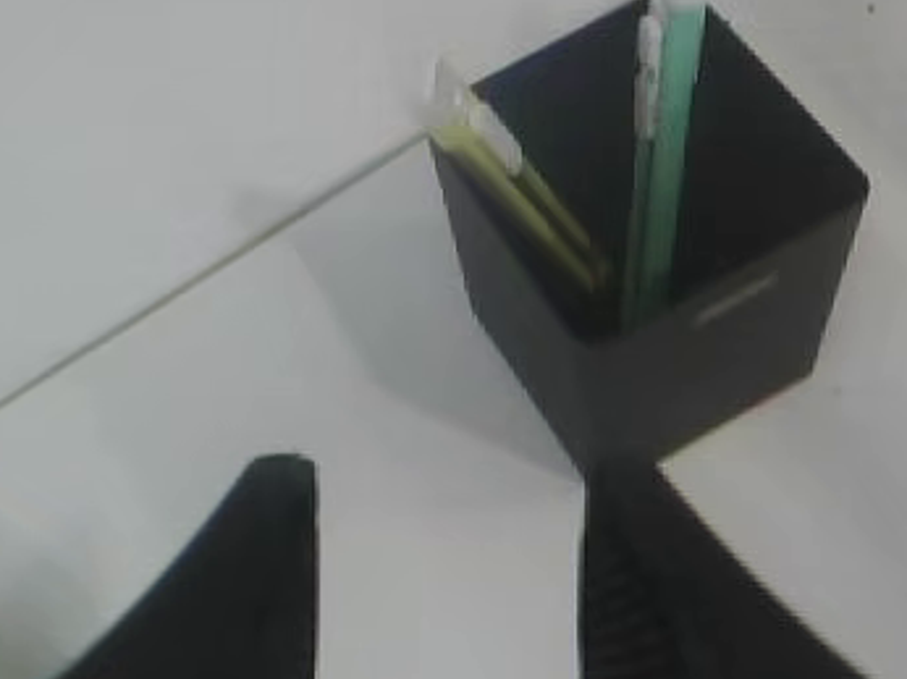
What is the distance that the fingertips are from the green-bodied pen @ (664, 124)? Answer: 7.9 in
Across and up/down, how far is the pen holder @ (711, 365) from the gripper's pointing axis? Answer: 2.5 in to the right, 2.8 in down
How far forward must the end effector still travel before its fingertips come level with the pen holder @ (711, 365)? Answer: 6.7 in
